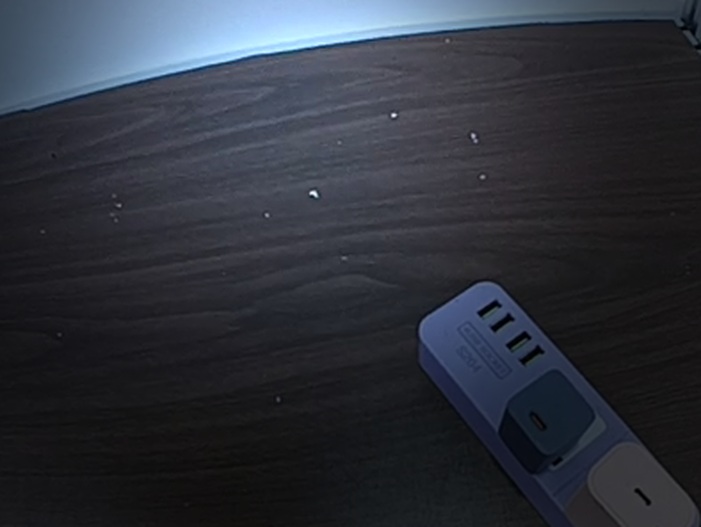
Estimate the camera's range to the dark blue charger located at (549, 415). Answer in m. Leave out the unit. 0.216
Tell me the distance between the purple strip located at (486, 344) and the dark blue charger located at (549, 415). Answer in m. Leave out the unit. 0.062
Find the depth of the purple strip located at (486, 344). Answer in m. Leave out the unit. 0.273
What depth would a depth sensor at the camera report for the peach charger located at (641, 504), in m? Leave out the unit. 0.183
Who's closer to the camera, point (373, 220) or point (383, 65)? point (373, 220)
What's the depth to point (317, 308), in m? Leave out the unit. 0.331
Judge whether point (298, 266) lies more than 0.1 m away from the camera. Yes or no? yes
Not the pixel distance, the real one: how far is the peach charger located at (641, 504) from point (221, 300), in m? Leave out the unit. 0.245
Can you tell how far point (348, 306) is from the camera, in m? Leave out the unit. 0.329
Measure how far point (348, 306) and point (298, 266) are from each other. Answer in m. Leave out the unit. 0.041
